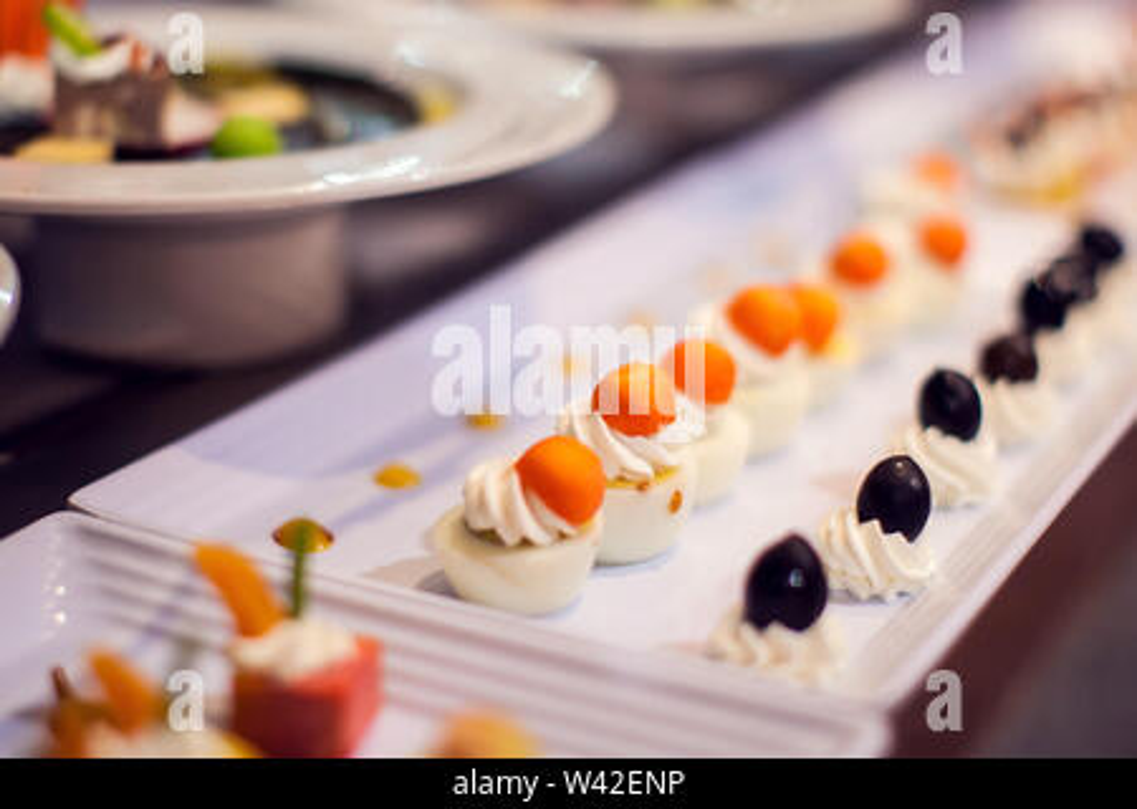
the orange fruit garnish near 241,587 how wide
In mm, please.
11mm
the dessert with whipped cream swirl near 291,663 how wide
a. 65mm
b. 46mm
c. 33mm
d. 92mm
c. 33mm
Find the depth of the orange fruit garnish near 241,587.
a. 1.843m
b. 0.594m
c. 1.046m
b. 0.594m
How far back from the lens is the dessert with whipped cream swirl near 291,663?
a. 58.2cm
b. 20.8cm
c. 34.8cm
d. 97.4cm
a. 58.2cm
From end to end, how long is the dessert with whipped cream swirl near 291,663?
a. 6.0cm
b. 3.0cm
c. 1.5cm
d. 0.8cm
a. 6.0cm
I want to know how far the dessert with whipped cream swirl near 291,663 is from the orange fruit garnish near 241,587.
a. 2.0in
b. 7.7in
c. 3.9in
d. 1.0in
d. 1.0in
